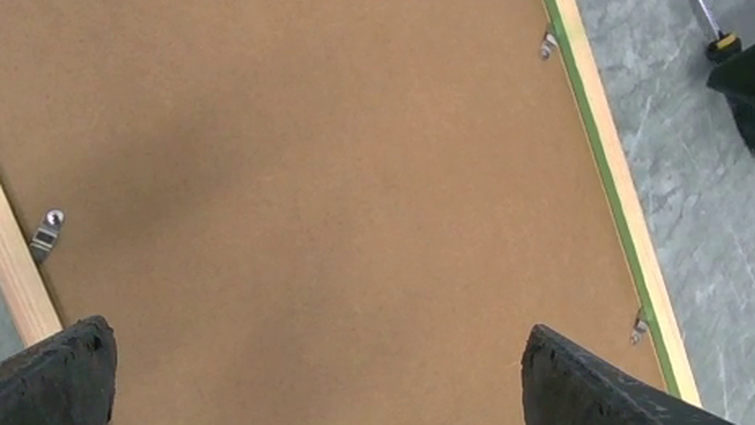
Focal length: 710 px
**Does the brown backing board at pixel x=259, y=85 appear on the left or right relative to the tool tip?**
Left

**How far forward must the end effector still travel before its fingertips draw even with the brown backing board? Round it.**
Roughly 18 cm

